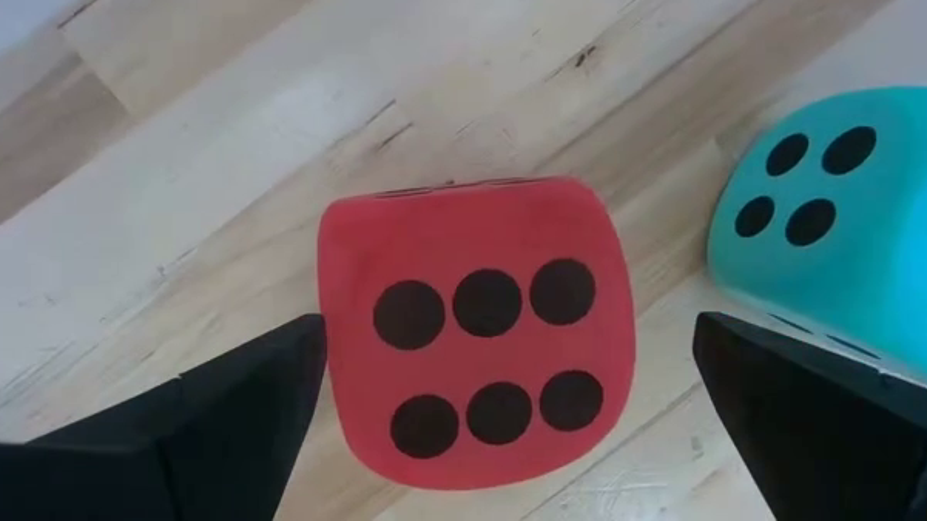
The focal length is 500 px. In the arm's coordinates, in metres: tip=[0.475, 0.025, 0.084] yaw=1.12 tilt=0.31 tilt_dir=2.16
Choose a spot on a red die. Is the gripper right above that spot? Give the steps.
Red die: at (474, 284)
Going straight down, the gripper lands at: (507, 325)
Gap right in the image ≈ -0.008 m
Gap up in the image ≈ 0.010 m
Image right, in the arm's axes = (cos(yaw), sin(yaw)) = (cos(1.12), sin(1.12)) = (0.436, 0.900)
Image up, in the arm's axes = (-sin(yaw), cos(yaw)) = (-0.900, 0.436)
Move = gap right × image right + gap up × image up = -0.008 × (0.436, 0.900) + 0.010 × (-0.900, 0.436) = (-0.012, -0.003) m
New position = tip + move = (0.475, 0.025) + (-0.012, -0.003) = (0.463, 0.022) m
Length of the move = √((-0.012)² + (-0.003)²) = 0.012 m
Lined up (within 0.02 m)? 0.012 < 0.02, so yes
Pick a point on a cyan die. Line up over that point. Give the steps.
Cyan die: at (836, 230)
Going straight down, the gripper lands at: (507, 325)
Gap right in the image ≈ 0.108 m
Gap up in the image ≈ 0.021 m
Image right, in the arm's axes = (cos(yaw), sin(yaw)) = (cos(1.12), sin(1.12)) = (0.436, 0.900)
Image up, in the arm's axes = (-sin(yaw), cos(yaw)) = (-0.900, 0.436)
Move = gap right × image right + gap up × image up = 0.108 × (0.436, 0.900) + 0.021 × (-0.900, 0.436) = (0.028, 0.106) m
New position = tip + move = (0.475, 0.025) + (0.028, 0.106) = (0.503, 0.131) m
Length of the move = √(0.028² + 0.106²) = 0.110 m
Lined up already (within 0.02 m)? 0.110 ≥ 0.02, so no
